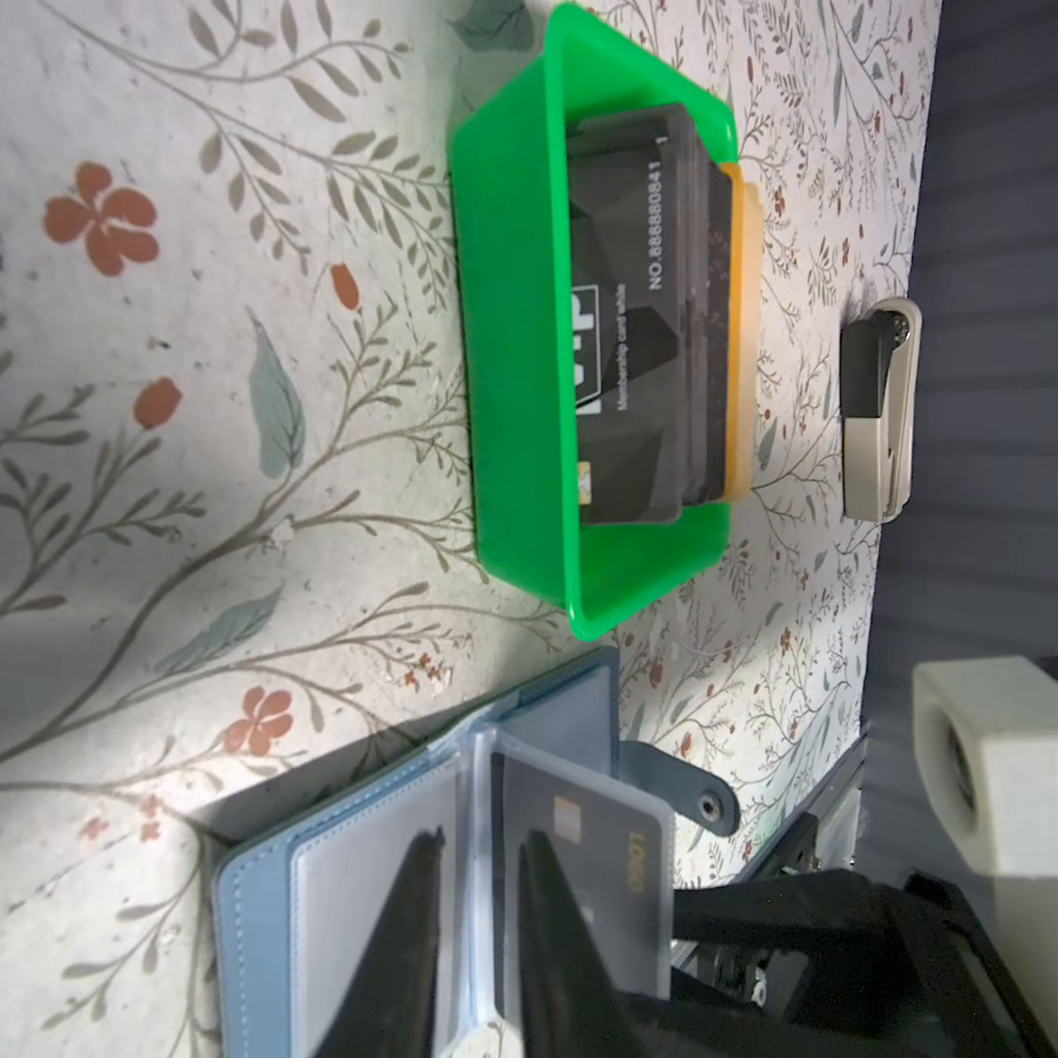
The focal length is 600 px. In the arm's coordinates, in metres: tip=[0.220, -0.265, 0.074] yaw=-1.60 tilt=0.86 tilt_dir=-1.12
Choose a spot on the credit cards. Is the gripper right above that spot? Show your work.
Credit cards: at (629, 350)
Spot straight below the gripper: (277, 744)
Error right in the picture ≈ 0.078 m
Error up in the picture ≈ 0.086 m
Picture right, in the arm's axes = (cos(yaw), sin(yaw)) = (cos(-1.60), sin(-1.60)) = (-0.029, -1.000)
Picture up, in the arm's axes = (-sin(yaw), cos(yaw)) = (1.000, -0.029)
Move = error right · picture right + error up · picture up = 0.078 · (-0.029, -1.000) + 0.086 · (1.000, -0.029) = (0.084, -0.080) m
Target = tip + move = (0.220, -0.265) + (0.084, -0.080) = (0.304, -0.345) m
Length of the move = √(0.084² + (-0.080)²) = 0.116 m
Lined up (within 0.02 m)? 0.116 ≥ 0.02, so no
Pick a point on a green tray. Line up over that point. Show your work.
Green tray: at (510, 412)
Spot straight below the gripper: (277, 744)
Error right in the picture ≈ 0.053 m
Error up in the picture ≈ 0.072 m
Picture right, in the arm's axes = (cos(yaw), sin(yaw)) = (cos(-1.60), sin(-1.60)) = (-0.029, -1.000)
Picture up, in the arm's axes = (-sin(yaw), cos(yaw)) = (1.000, -0.029)
Move = error right · picture right + error up · picture up = 0.053 · (-0.029, -1.000) + 0.072 · (1.000, -0.029) = (0.070, -0.055) m
Target = tip + move = (0.220, -0.265) + (0.070, -0.055) = (0.290, -0.320) m
Length of the move = √(0.070² + (-0.055)²) = 0.089 m
Already lined up (within 0.02 m)? 0.089 ≥ 0.02, so no
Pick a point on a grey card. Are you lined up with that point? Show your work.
Grey card: at (602, 853)
Spot straight below the gripper: (277, 744)
Error right in the picture ≈ 0.059 m
Error up in the picture ≈ -0.030 m
Picture right, in the arm's axes = (cos(yaw), sin(yaw)) = (cos(-1.60), sin(-1.60)) = (-0.029, -1.000)
Picture up, in the arm's axes = (-sin(yaw), cos(yaw)) = (1.000, -0.029)
Move = error right · picture right + error up · picture up = 0.059 · (-0.029, -1.000) + (-0.030) · (1.000, -0.029) = (-0.032, -0.058) m
Target = tip + move = (0.220, -0.265) + (-0.032, -0.058) = (0.188, -0.323) m
Length of the move = √((-0.032)² + (-0.058)²) = 0.066 m
Lined up (within 0.02 m)? 0.066 ≥ 0.02, so no
